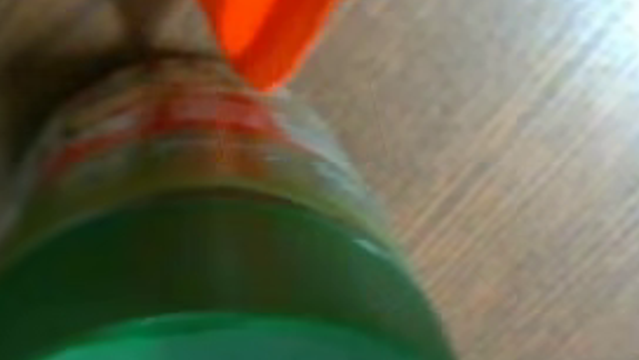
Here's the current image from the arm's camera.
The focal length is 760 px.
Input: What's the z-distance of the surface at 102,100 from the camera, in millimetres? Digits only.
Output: 120
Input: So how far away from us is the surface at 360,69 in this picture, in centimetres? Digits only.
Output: 15.0
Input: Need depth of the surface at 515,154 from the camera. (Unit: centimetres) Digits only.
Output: 16.5
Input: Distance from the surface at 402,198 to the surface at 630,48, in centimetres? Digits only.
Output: 5.4
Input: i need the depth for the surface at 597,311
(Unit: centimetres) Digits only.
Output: 18.8
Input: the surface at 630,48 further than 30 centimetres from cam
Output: No
